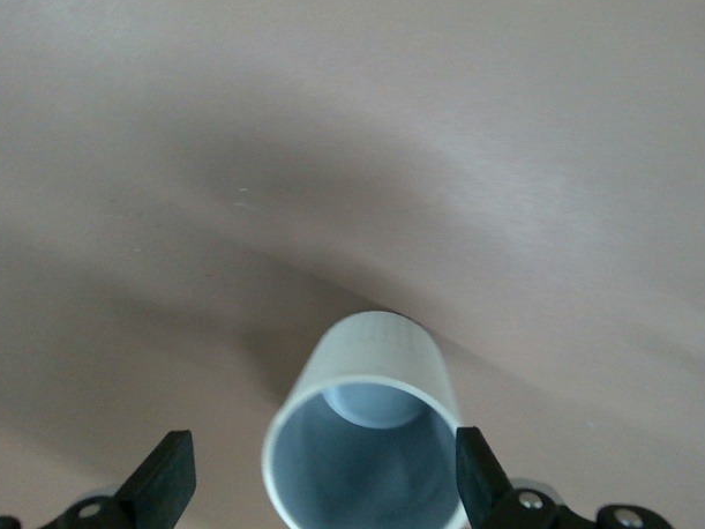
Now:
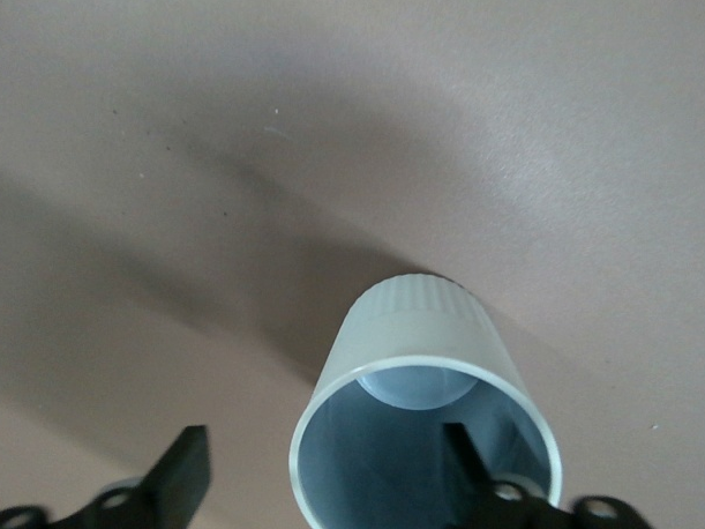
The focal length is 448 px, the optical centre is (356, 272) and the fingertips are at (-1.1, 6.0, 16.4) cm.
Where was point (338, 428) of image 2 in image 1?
[307, 438]
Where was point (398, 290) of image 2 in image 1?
[359, 324]
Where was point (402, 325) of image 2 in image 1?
[362, 350]
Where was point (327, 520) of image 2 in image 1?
[301, 518]
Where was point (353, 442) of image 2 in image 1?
[318, 452]
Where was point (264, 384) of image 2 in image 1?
[245, 410]
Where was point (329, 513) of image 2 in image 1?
[302, 512]
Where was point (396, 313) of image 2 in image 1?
[359, 341]
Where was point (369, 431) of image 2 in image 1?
[335, 443]
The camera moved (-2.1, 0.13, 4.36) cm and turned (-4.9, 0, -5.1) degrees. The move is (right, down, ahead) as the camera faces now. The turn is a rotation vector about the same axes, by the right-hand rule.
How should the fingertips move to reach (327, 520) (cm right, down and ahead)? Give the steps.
Same point in image 1: (301, 518)
Lens distortion: small
Corrected for the turn = (301, 518) rotated by (4.9, 0, 5.1) degrees = (284, 465)
Parallax in y = 465 - 520 = -55 px
Pixels from centre = 465 - 272 = 193 px
Depth = (focal length * move down - pixels from centre * move ahead) / parallax = (448 * 0.13 - 193 * 4.36) / (-55) = (58.24 - 841.48) / (-55) = -783.24 / (-55) = 14.2 cm
Right of the camera = (x - centre x) * depth / focal length = (327 - 356) * 14.2 / 448 = -0.9 cm
Down from the camera = (y - centre y) * depth / focal length = (520 - 272) * 14.2 / 448 = 7.9 cm
Offset = (right, down, depth) - fingertips = (-0.9, 7.9, 14.2) - (-1.1, 6.0, 16.4) = (0.2, 1.9, -2.2) cm
Between the fingers? maybe
